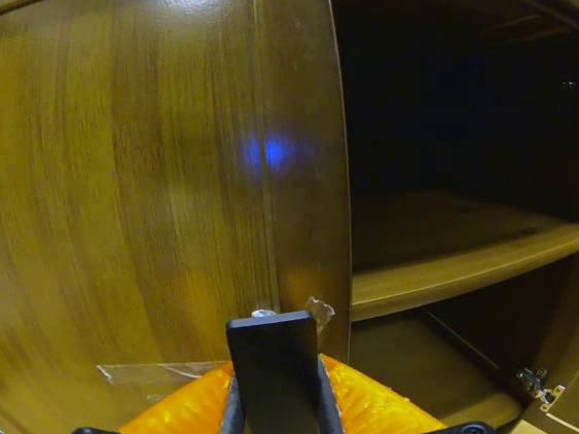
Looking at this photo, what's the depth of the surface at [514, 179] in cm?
30.0 cm
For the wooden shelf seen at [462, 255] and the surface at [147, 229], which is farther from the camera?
The wooden shelf seen at [462, 255]
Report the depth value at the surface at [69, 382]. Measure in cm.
12.3 cm
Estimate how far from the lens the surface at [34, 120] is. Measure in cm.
9.4 cm
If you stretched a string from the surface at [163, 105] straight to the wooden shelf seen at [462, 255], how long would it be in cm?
18.9 cm
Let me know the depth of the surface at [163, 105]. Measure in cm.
10.7 cm
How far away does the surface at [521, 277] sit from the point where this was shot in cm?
30.4 cm
